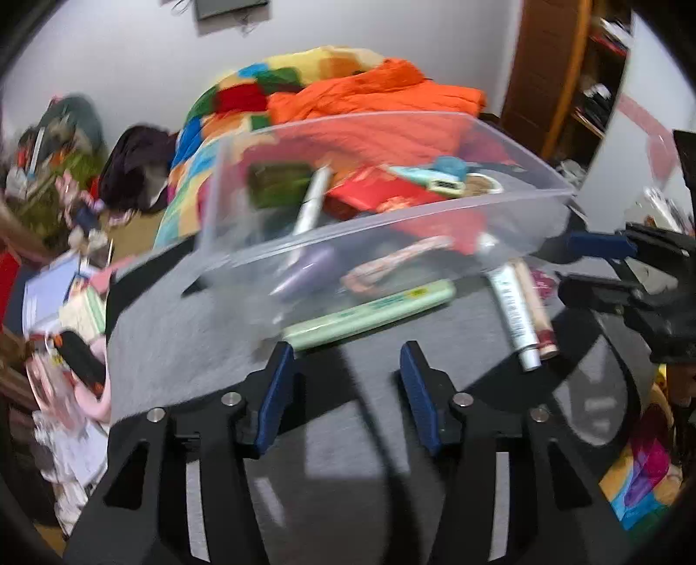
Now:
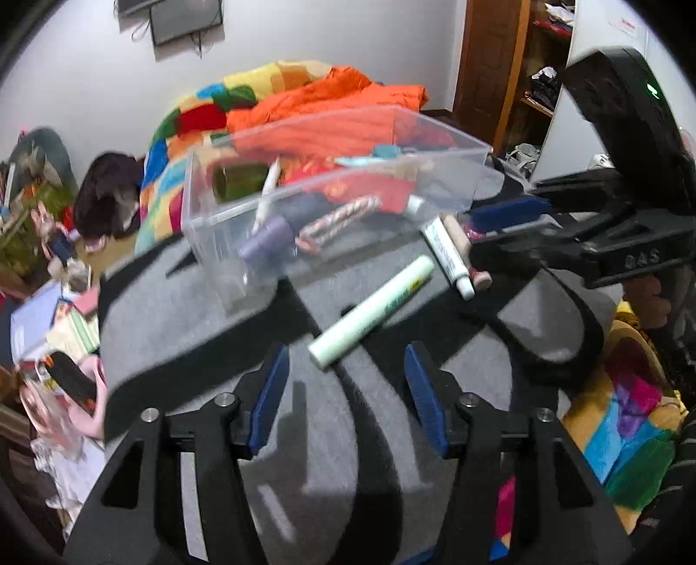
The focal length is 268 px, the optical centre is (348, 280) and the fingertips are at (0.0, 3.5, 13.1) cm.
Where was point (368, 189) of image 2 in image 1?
[435, 223]
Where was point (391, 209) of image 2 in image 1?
[457, 248]
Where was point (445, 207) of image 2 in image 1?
[513, 247]
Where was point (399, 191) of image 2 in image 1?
[469, 229]
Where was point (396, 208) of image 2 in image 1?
[463, 248]
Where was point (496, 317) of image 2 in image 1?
[552, 395]
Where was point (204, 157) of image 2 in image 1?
[240, 144]
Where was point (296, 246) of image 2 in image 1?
[343, 286]
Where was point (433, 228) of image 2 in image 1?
[504, 279]
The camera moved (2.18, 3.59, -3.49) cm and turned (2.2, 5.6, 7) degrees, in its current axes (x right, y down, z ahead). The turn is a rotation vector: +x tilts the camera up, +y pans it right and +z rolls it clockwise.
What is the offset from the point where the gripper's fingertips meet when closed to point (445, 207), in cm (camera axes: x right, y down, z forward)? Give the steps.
Same point in image 1: (513, 247)
Lens distortion: significant, but it mostly cancels in the depth
Without the rotation = (513, 247) rotated by (-2.2, -5.6, -7) degrees = (474, 242)
Shift in y = 242 - 207 = 35 px
Pixels from centre = 242 - 280 = -38 px
Depth = (focal length * move down - pixels from centre * move ahead) / shift = (268 * 3.59 - (-38) * (-3.49)) / 35 = (962.12 - 132.62) / 35 = 829.5 / 35 = 23.7 cm
Right of the camera ≈ 9.2 cm
Down from the camera ≈ -6.9 cm
Offset = (right, down, depth) - fingertips = (9.2, -6.9, 23.7) - (0.0, 3.5, 13.1) = (9.2, -10.4, 10.6) cm
Between the fingers? no
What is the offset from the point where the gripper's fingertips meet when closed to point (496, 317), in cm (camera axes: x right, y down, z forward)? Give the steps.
Same point in image 1: (552, 395)
Lens distortion: too large to triangulate
Estimated depth ≈ 16.7 cm
Right of the camera ≈ 10.5 cm
Down from the camera ≈ 2.6 cm
Offset = (right, down, depth) - fingertips = (10.5, 2.6, 16.7) - (0.0, 3.5, 13.1) = (10.5, -0.9, 3.6) cm
Between the fingers? no
